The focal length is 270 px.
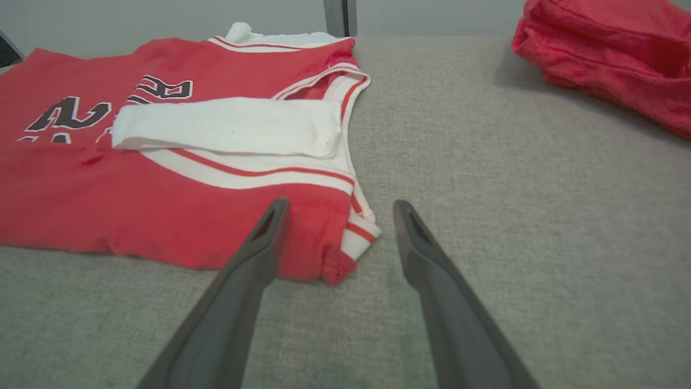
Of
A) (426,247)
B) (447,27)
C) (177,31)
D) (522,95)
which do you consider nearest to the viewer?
(426,247)

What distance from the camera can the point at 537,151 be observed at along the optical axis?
0.148 meters

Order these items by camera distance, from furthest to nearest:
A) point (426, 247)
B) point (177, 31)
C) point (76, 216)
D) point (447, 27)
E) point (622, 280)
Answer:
point (177, 31)
point (447, 27)
point (76, 216)
point (622, 280)
point (426, 247)

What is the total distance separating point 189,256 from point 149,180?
54mm

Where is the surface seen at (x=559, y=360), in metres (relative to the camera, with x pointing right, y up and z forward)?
(0.076, -0.061, 0.089)

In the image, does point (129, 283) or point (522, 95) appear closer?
point (129, 283)

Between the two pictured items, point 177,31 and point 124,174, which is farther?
point 177,31

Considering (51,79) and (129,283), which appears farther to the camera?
(51,79)

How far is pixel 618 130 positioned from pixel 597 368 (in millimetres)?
144

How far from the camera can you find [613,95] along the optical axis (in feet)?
0.516

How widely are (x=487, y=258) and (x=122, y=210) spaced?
17.6cm

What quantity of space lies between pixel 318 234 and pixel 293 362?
48 mm

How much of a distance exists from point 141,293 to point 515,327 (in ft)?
0.505

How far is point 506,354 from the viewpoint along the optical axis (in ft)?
0.180

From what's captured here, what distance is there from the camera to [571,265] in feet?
0.356

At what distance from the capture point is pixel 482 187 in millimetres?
135

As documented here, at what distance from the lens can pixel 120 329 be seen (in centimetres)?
10.5

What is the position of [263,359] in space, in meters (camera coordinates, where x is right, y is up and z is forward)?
(-0.030, -0.062, 0.096)

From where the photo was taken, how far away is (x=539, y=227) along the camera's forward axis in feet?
0.392

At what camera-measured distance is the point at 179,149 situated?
0.490 ft

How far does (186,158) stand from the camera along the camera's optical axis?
146 millimetres

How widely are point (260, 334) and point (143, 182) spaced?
0.343 feet

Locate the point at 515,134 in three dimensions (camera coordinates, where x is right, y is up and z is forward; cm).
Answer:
(10.3, 3.3, 15.7)
